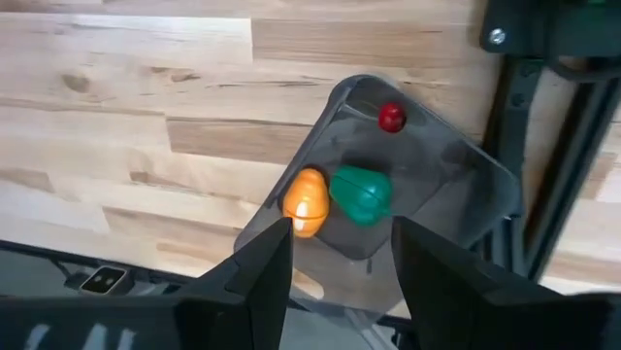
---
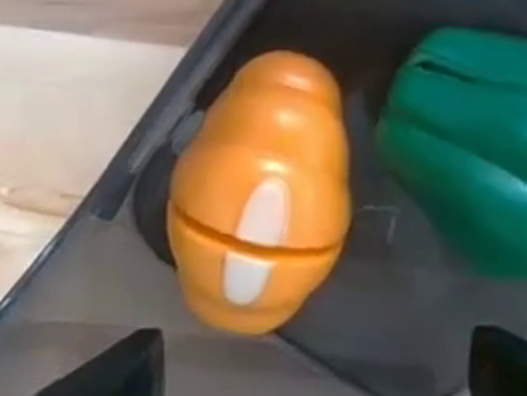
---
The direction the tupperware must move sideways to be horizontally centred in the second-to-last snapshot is left.
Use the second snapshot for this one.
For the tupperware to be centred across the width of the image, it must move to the right.
